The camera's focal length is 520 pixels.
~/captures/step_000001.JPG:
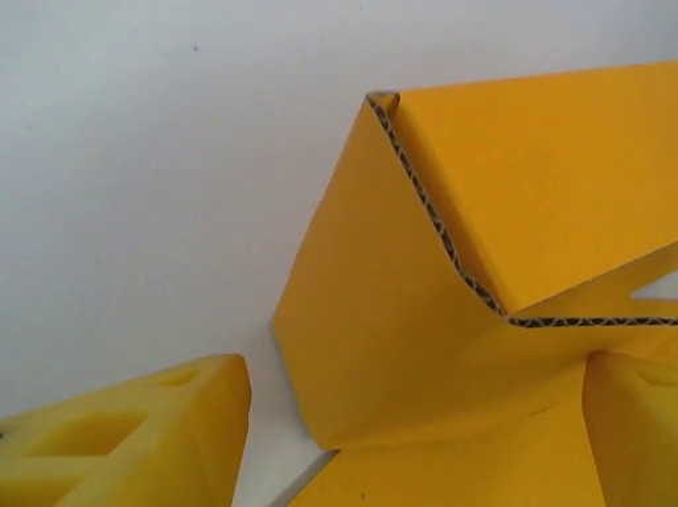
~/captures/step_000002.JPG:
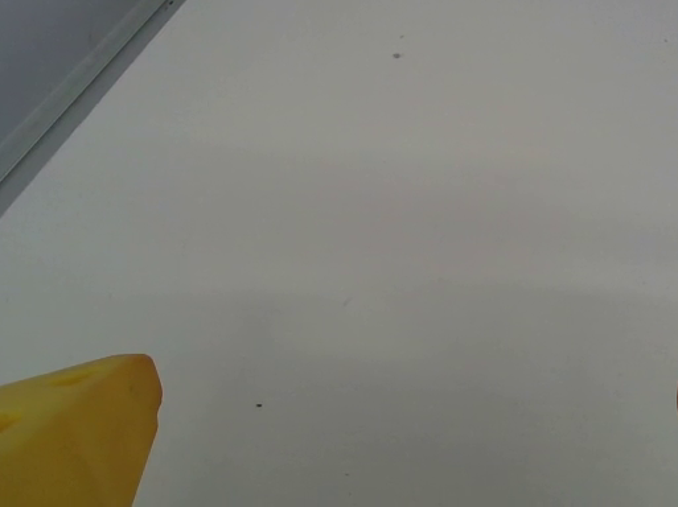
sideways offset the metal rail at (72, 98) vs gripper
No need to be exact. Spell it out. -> twenty centimetres left
